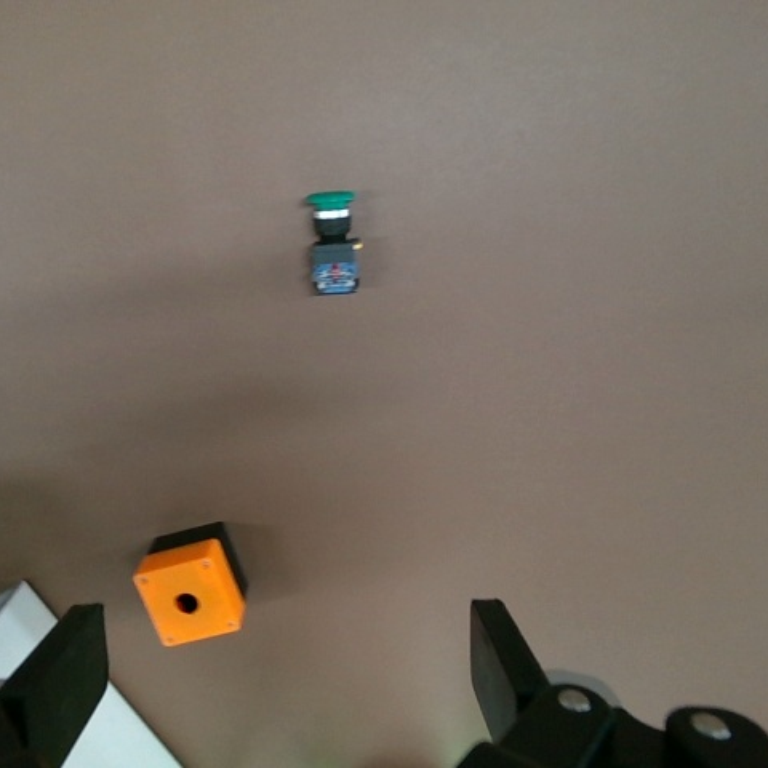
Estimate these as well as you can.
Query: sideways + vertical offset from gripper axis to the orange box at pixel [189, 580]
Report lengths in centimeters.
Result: Left: 10.9 centimeters, down: 15.3 centimeters
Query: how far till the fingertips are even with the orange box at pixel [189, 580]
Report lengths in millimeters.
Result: 363 millimeters
